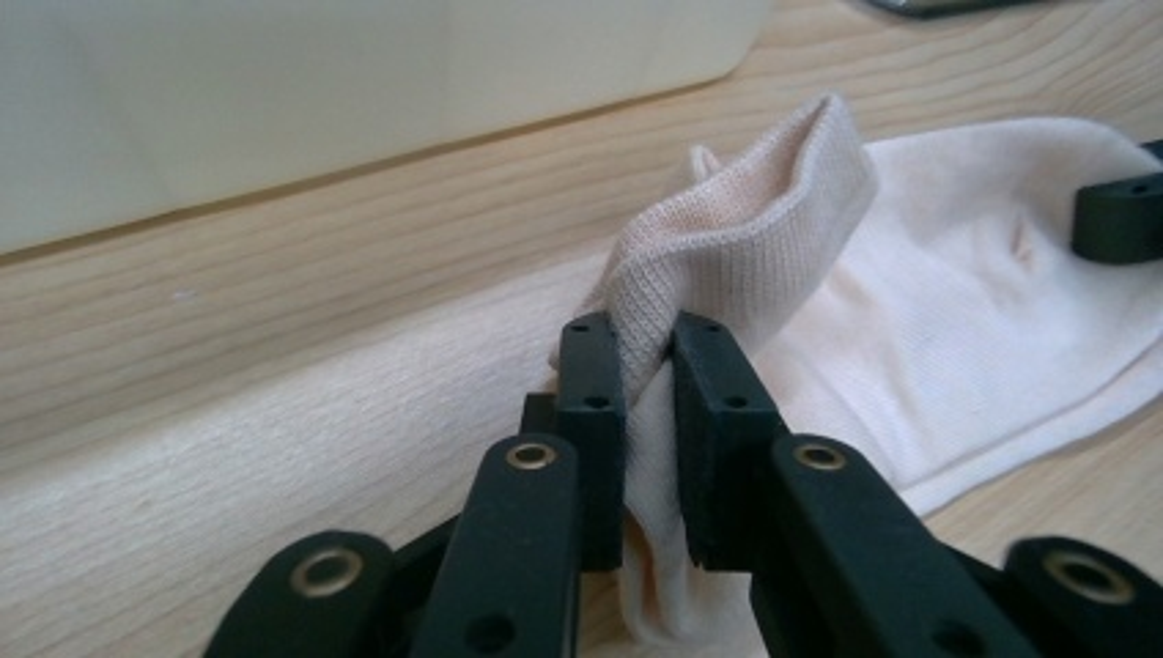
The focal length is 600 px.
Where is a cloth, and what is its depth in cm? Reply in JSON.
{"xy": [950, 346], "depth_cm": 13.8}
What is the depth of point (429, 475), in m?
0.109
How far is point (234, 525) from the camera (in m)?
0.099
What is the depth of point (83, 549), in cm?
9.3
